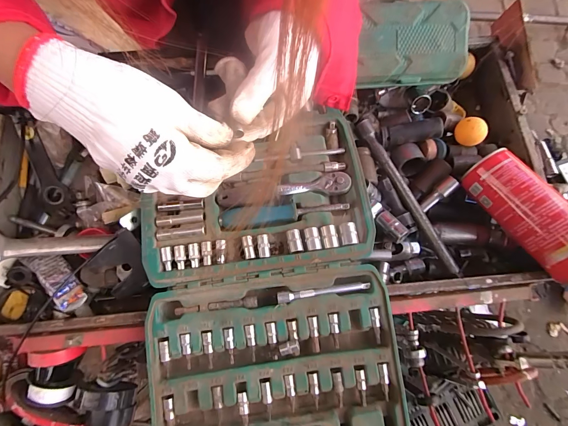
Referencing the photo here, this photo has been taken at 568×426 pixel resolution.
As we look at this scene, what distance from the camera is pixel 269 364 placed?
307mm

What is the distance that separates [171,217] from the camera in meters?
0.332

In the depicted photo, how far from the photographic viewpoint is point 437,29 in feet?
1.276

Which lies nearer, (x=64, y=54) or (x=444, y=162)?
(x=64, y=54)

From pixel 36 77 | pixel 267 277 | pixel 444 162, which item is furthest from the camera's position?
pixel 444 162

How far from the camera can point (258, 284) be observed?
0.311 m

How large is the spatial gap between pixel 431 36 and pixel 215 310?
1.405ft

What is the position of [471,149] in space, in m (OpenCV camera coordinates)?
(0.261, -0.089, 0.419)

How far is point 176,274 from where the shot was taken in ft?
1.023

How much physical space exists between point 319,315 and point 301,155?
0.185 metres

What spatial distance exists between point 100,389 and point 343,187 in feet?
1.154

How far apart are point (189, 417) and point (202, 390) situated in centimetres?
4.0

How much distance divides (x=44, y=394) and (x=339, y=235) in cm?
36.4

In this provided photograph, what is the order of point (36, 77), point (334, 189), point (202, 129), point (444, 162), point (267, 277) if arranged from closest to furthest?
point (36, 77) → point (202, 129) → point (267, 277) → point (334, 189) → point (444, 162)

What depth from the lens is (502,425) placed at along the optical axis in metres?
0.945

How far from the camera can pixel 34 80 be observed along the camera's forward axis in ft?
0.622

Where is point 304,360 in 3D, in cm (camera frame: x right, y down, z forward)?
(2.1, 15.2, 31.0)

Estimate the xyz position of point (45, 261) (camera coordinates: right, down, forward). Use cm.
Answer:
(-29.2, 6.0, 36.8)

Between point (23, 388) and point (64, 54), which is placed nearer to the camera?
point (64, 54)

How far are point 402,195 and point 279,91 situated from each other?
222 mm

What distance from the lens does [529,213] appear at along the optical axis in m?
0.332

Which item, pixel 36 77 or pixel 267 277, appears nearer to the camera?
pixel 36 77

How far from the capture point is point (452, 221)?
0.406 m
